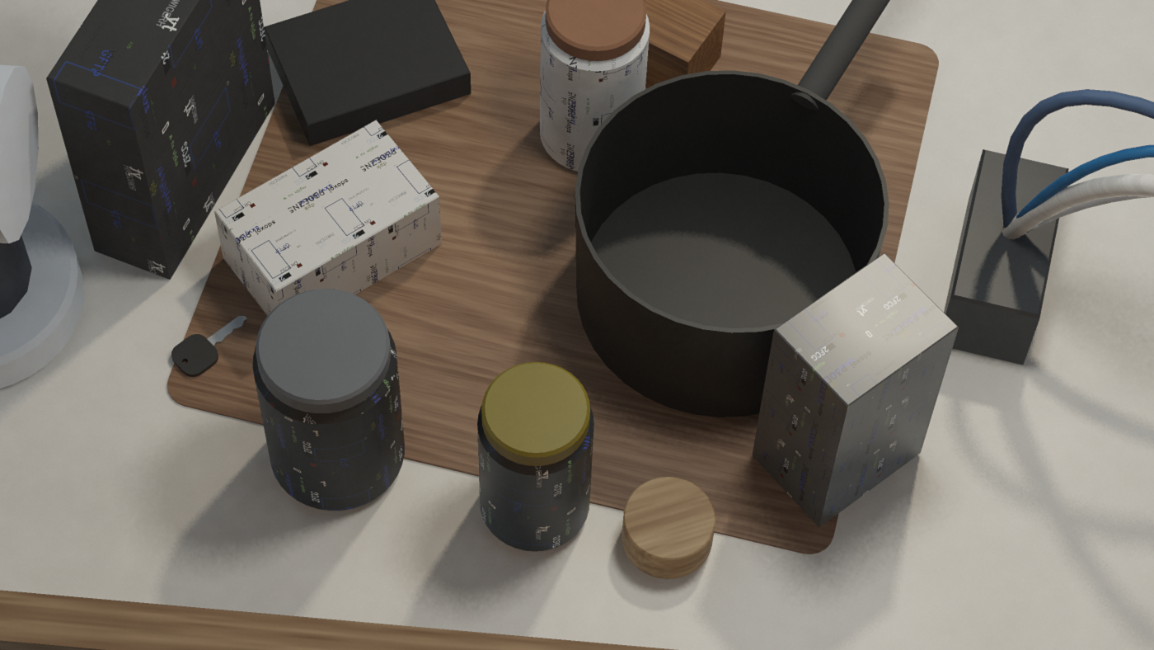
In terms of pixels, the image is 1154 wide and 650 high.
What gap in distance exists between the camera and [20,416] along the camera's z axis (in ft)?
5.248

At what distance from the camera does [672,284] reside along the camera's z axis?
5.428 feet

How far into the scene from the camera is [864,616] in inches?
60.60

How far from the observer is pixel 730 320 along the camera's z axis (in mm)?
1641

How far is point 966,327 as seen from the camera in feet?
5.288

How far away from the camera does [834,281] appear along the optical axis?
165.8 centimetres

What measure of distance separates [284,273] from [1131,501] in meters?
0.568

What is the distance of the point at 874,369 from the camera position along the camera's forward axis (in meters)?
1.441

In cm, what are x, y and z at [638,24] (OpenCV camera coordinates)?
(4.0, -19.5, 159.0)

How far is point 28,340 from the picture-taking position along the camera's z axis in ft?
5.212

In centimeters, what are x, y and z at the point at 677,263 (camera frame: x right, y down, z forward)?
(6.8, -4.2, 166.3)

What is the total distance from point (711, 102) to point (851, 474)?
27.5 cm

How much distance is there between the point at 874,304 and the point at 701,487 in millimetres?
192

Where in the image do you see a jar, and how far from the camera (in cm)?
(535,456), 144.4 cm

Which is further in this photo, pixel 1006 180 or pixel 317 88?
pixel 317 88

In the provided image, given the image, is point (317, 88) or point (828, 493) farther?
point (317, 88)

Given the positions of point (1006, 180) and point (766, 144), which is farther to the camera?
point (766, 144)

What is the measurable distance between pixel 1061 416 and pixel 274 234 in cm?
53.1
